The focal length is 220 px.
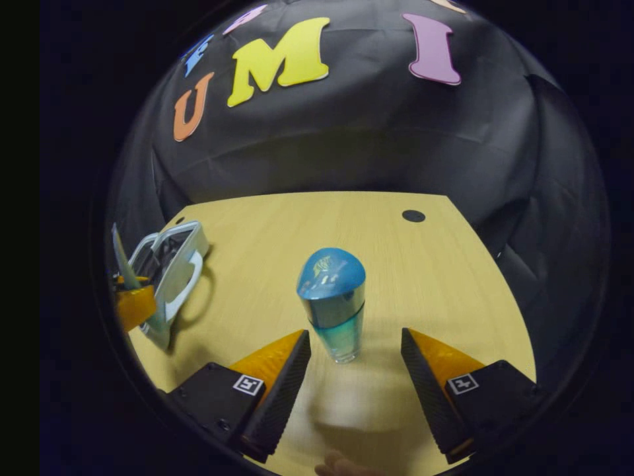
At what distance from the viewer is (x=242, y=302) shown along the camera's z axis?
0.957 ft

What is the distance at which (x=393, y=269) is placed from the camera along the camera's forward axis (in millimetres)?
313

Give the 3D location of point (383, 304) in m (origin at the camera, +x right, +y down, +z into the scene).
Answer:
(0.086, 0.102, 0.257)

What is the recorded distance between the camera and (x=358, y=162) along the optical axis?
55.7 cm

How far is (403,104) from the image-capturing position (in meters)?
0.410

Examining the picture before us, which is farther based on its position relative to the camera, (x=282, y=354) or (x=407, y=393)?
(x=407, y=393)

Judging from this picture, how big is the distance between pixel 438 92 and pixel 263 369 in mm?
683

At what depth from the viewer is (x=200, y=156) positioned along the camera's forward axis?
0.647 meters

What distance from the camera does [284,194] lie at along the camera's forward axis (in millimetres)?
640

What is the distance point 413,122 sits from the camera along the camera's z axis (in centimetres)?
43.8

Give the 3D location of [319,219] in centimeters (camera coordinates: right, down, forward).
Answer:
(0.5, -4.9, 48.0)

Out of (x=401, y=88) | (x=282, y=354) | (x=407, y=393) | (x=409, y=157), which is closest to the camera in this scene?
(x=282, y=354)

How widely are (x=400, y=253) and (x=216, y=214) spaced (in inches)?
20.70

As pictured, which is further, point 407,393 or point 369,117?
point 369,117

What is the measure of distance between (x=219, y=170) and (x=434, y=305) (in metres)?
0.767

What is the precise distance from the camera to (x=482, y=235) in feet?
2.051

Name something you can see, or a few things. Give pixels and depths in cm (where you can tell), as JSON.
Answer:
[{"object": "worktop", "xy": [436, 277], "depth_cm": 28.1}, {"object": "bottle", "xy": [333, 305]}]

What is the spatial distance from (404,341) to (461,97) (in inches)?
26.09
